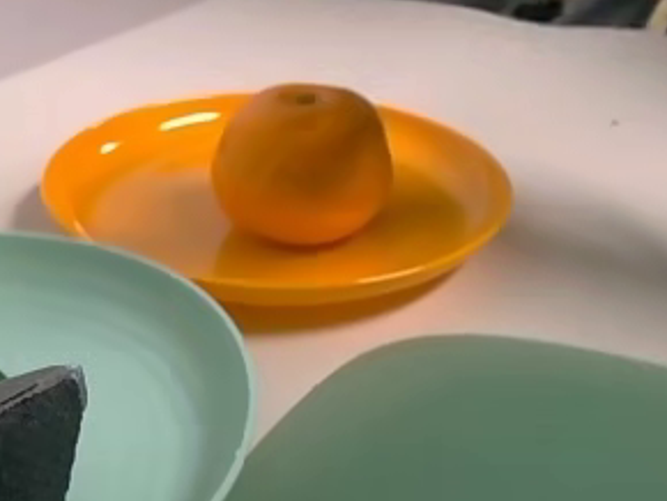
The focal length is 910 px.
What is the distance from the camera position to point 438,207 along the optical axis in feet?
1.35

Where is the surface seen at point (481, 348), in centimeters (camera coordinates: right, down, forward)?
(5.3, 3.5, 32.5)

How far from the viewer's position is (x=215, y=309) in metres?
0.29

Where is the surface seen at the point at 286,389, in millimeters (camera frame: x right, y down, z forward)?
(-15, 46, 298)

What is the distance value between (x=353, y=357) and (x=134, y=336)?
0.247 ft

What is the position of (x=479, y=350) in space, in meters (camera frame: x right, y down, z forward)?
(0.052, 0.036, 0.323)

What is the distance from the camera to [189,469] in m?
0.25

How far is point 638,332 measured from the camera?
345 millimetres

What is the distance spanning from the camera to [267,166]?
1.167 ft

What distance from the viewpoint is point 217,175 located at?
37.5cm

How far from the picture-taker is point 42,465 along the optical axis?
0.291ft

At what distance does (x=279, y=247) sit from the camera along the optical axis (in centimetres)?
37.9

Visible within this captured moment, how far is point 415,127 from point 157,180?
0.424ft

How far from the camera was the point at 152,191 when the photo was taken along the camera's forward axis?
16.53 inches
